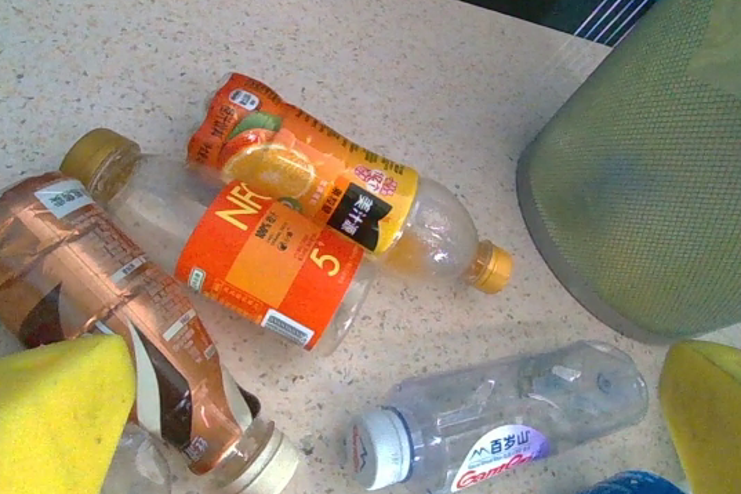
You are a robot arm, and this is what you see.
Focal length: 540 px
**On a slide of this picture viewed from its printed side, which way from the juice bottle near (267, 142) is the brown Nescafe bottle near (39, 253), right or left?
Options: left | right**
left

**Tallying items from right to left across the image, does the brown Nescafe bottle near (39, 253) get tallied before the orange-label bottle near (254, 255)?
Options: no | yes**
no

